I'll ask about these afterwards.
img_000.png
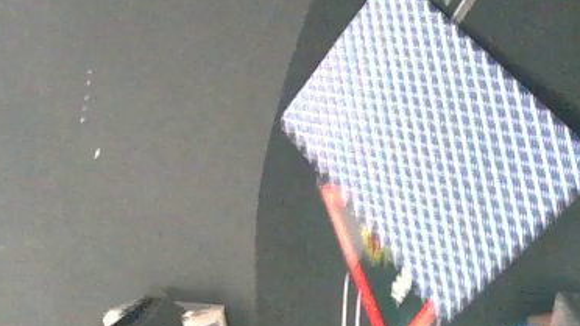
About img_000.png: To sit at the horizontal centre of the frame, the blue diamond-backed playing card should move left.
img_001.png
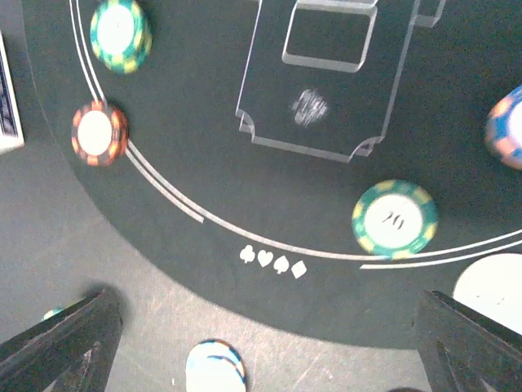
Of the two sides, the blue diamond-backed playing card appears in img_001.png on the left.
